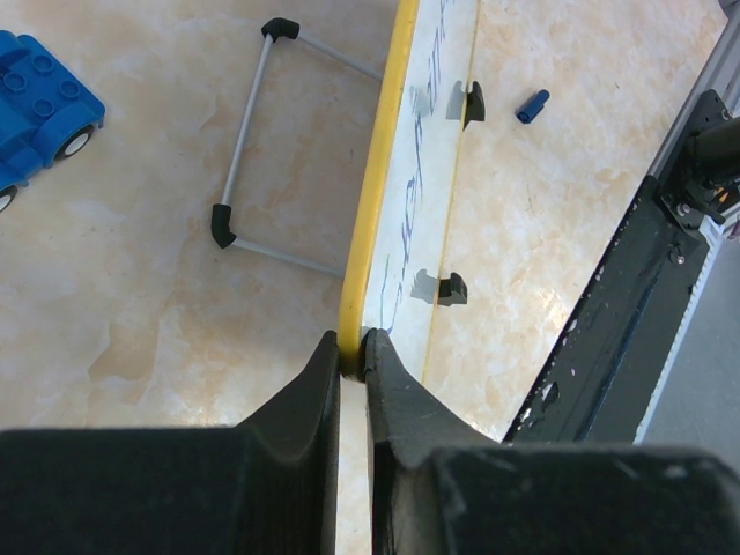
Which is nearer in depth, the spot at pixel column 74, row 90 or the spot at pixel column 730, row 244?
1: the spot at pixel column 74, row 90 2: the spot at pixel column 730, row 244
1: the spot at pixel column 74, row 90
For my depth test, please say which of the spot at pixel column 515, row 38 and the spot at pixel column 383, row 44 is the farther object.
1: the spot at pixel column 383, row 44 2: the spot at pixel column 515, row 38
2: the spot at pixel column 515, row 38
Is the distance from the camera to the spot at pixel column 593, row 248 smaller than the distance from the camera to the spot at pixel column 22, row 328?
1: No 2: Yes
1: No
Need depth of the spot at pixel column 98, row 125 from the camera.
1: 25.7 cm 2: 9.5 cm 3: 15.7 cm
1: 25.7 cm
Let me check the distance from the spot at pixel column 383, row 44 to the spot at pixel column 730, row 244.
1: 33.1 cm 2: 23.1 cm 3: 47.5 cm
3: 47.5 cm
